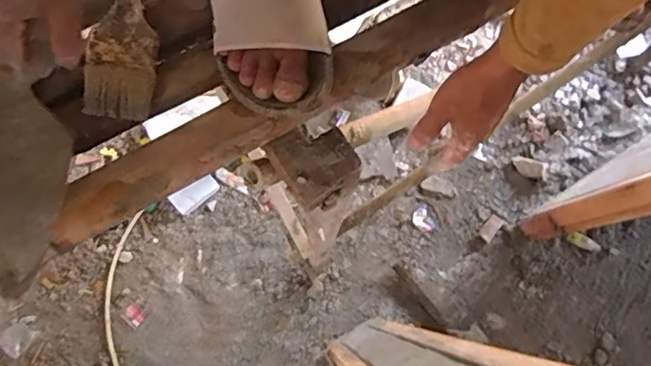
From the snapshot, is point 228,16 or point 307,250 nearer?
point 228,16

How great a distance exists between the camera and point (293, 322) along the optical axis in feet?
7.013

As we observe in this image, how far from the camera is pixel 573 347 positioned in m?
2.187

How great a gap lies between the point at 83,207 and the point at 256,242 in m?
1.751

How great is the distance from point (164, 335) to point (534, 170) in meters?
1.695

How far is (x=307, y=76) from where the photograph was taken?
48.5 cm

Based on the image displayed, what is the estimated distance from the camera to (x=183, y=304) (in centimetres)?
210.3

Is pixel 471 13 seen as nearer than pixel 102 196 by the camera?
No

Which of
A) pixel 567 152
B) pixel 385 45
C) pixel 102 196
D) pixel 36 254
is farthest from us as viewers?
pixel 567 152

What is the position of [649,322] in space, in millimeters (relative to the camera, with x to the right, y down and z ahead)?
(1348, 580, 2221)

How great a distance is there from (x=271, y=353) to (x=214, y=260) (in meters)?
0.442

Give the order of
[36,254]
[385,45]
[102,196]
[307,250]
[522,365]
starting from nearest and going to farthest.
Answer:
1. [36,254]
2. [102,196]
3. [385,45]
4. [522,365]
5. [307,250]

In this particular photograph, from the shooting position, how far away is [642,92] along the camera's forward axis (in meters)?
2.441

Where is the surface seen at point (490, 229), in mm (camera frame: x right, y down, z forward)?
(704, 198, 2260)

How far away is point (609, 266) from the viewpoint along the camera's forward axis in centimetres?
226.7

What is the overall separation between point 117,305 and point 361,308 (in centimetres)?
97.2

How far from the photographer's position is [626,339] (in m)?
2.201

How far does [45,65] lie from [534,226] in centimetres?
214.3

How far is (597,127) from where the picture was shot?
2.380 meters

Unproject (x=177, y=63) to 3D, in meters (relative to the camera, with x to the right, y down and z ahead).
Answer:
(-0.145, -0.117, 0.506)

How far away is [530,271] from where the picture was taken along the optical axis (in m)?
2.204

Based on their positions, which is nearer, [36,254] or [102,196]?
[36,254]

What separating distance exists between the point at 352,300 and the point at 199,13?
178.5 cm
